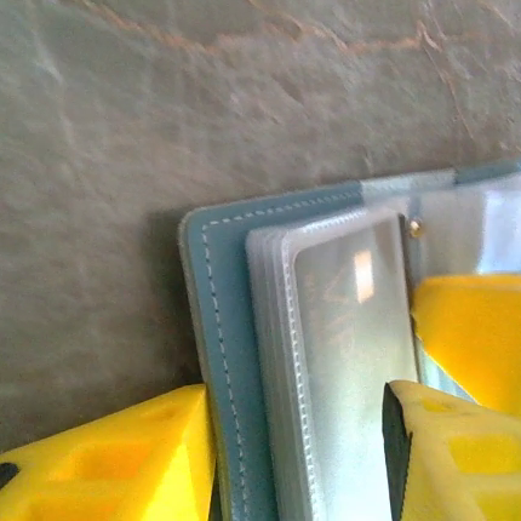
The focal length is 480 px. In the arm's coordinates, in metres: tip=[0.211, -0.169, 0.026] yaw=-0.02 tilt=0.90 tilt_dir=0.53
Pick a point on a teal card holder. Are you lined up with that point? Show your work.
Teal card holder: at (205, 303)
Where the gripper would land if it went straight down: (307, 407)
Gap right in the picture ≈ -0.017 m
Gap up in the picture ≈ 0.022 m
Picture right, in the arm's axes = (cos(yaw), sin(yaw)) = (cos(-0.02), sin(-0.02)) = (1.000, -0.020)
Picture up, in the arm's axes = (-sin(yaw), cos(yaw)) = (0.020, 1.000)
Move = gap right × picture right + gap up × picture up = -0.017 × (1.000, -0.020) + 0.022 × (0.020, 1.000) = (-0.017, 0.022) m
Target = tip + move = (0.211, -0.169) + (-0.017, 0.022) = (0.194, -0.147) m
Length of the move = √((-0.017)² + 0.022²) = 0.028 m
Lined up (within 0.02 m)? 0.028 ≥ 0.02, so no
